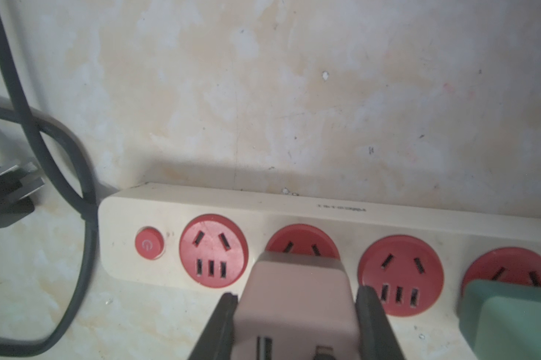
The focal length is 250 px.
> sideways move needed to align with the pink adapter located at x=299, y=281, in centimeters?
Right: 1 cm.
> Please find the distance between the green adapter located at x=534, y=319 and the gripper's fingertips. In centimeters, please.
8 cm.
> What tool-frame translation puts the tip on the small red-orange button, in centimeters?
Left: 6 cm; up: 0 cm; forward: 2 cm.
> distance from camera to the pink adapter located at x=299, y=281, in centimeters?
9 cm.
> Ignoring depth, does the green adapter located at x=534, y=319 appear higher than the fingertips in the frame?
No.
